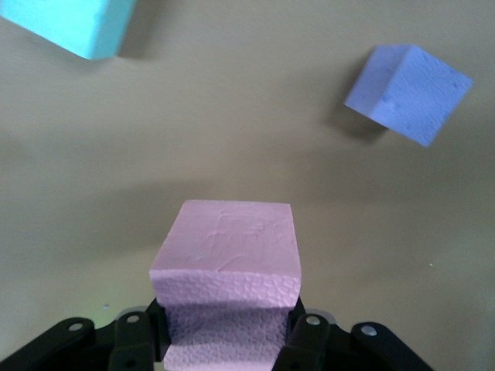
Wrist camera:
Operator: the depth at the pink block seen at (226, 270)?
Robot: about 11.6 cm
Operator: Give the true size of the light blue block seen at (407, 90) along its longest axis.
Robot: about 8.3 cm
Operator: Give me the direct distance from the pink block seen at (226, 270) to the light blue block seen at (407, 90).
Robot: about 20.2 cm
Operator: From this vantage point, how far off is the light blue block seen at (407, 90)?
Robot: about 22.8 cm
